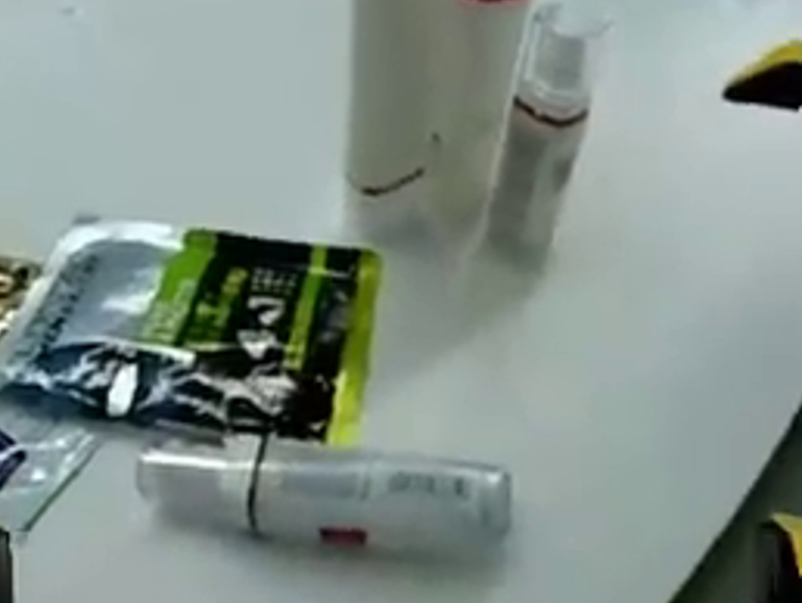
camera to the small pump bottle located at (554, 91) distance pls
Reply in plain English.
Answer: Looks like 10.1 in.
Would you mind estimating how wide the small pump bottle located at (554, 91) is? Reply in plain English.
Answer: 1.3 in, roughly.
